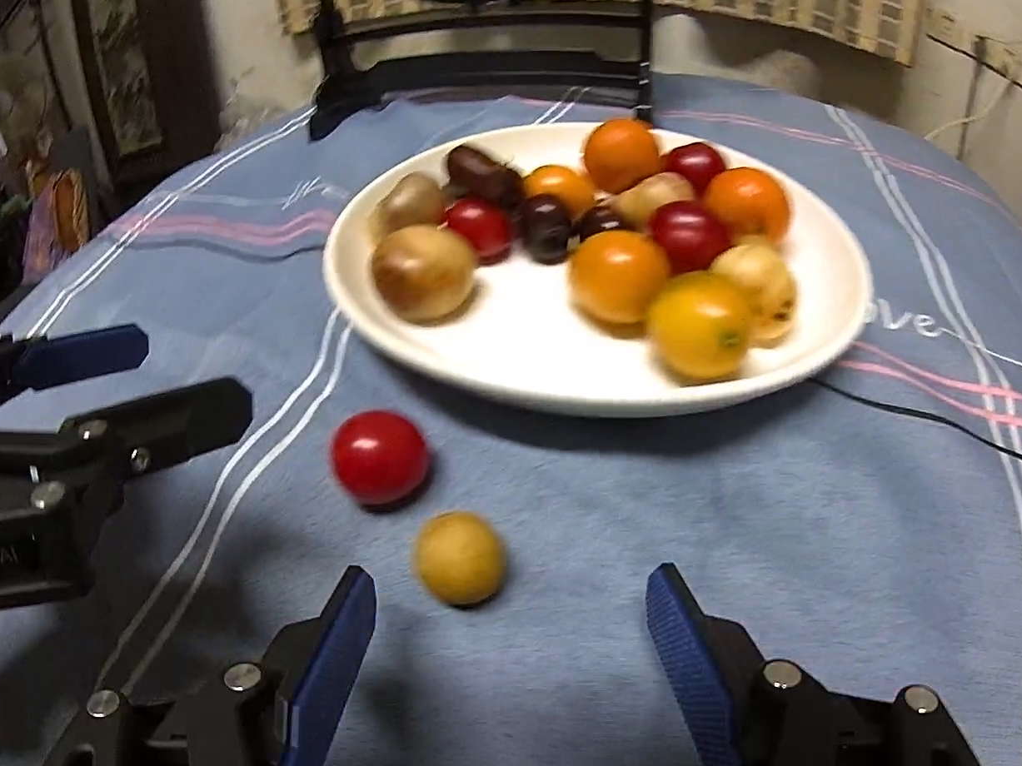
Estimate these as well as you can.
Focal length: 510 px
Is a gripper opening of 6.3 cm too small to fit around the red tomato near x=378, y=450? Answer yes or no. no
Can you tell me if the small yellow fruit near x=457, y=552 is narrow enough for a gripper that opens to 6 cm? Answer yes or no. yes
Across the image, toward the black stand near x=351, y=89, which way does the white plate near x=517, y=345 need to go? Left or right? left
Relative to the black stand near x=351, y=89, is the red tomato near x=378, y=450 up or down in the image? down
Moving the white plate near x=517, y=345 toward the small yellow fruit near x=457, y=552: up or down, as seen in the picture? down
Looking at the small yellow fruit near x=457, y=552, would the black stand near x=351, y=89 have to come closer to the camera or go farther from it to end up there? closer
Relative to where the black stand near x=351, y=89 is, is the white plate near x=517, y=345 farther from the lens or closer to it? closer
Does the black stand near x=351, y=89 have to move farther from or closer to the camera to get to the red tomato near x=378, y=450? closer
